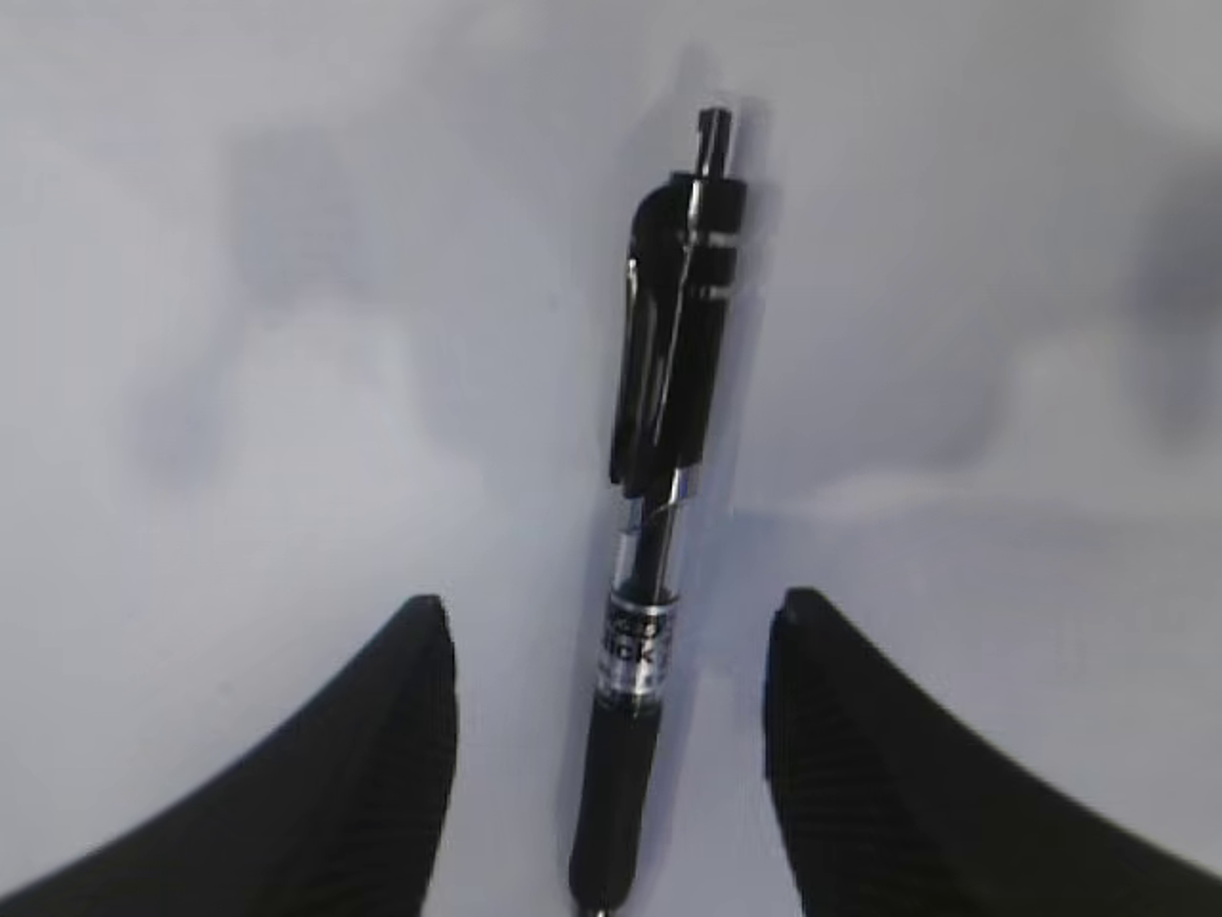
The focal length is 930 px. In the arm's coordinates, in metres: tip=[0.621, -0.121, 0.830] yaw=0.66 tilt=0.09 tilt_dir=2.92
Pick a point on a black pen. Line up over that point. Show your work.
Black pen: at (659, 495)
Going straight down, the gripper lands at: (612, 520)
Error right in the image ≈ 0.007 m
Error up in the image ≈ 0.006 m
Image right, in the arm's axes = (cos(yaw), sin(yaw)) = (cos(0.66), sin(0.66)) = (0.790, 0.613)
Image up, in the arm's axes = (-sin(yaw), cos(yaw)) = (-0.613, 0.790)
Move = error right · image right + error up · image up = 0.007 · (0.790, 0.613) + 0.006 · (-0.613, 0.790) = (0.002, 0.009) m
Target = tip + move = (0.621, -0.121) + (0.002, 0.009) = (0.623, -0.112) m
Distance to move = √(0.002² + 0.009²) = 0.009 m
Lined up before the move (within 0.02 m)? 0.009 < 0.02, so yes
